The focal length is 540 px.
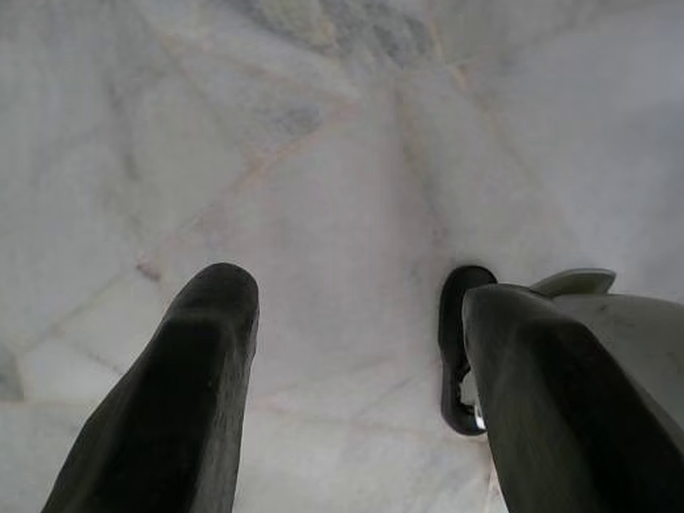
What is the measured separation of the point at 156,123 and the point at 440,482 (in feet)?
1.839

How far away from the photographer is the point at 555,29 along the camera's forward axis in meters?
0.631

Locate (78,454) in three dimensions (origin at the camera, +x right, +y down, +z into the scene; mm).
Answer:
(-30, 23, 60)

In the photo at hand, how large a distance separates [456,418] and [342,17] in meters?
0.494

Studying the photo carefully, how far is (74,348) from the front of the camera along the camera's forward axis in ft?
2.196

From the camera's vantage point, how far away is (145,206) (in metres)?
0.656

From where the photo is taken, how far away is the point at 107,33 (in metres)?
0.646

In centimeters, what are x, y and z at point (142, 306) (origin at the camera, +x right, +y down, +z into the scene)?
(-25.1, 6.3, 66.4)

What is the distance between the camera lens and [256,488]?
0.659 meters

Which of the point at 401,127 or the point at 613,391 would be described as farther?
the point at 401,127

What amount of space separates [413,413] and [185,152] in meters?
0.422

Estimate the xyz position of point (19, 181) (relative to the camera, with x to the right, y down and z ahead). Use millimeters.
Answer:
(-409, -95, 661)

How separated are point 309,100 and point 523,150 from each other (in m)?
0.259

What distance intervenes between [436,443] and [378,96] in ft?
1.386

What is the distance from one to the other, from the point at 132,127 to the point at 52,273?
213mm

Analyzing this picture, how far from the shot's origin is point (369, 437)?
2.142 ft

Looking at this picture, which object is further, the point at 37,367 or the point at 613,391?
the point at 37,367

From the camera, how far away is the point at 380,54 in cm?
63.5

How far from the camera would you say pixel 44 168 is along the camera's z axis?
25.95 inches

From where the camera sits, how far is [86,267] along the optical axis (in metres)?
0.664
